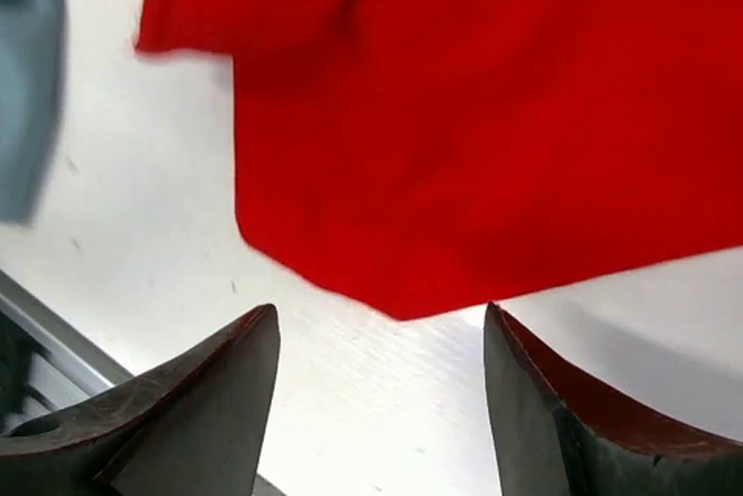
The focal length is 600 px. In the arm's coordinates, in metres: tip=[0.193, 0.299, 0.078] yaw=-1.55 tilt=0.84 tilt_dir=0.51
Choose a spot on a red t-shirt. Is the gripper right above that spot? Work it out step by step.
Red t-shirt: pixel (511, 89)
Going straight down, the gripper lands at: (478, 273)
Offset right in the picture ≈ 0.011 m
Offset up in the picture ≈ 0.061 m
Picture right, in the arm's axes = (cos(yaw), sin(yaw)) = (cos(-1.55), sin(-1.55)) = (0.021, -1.000)
Picture up, in the arm's axes = (-sin(yaw), cos(yaw)) = (1.000, 0.021)
Move = offset right × picture right + offset up × picture up = 0.011 × (0.021, -1.000) + 0.061 × (1.000, 0.021) = (0.061, -0.010) m
Goal = tip + move = (0.193, 0.299) + (0.061, -0.010) = (0.254, 0.289) m
Distance to move = √(0.061² + (-0.010)²) = 0.062 m
Lined up (within 0.02 m)? 0.062 ≥ 0.02, so no
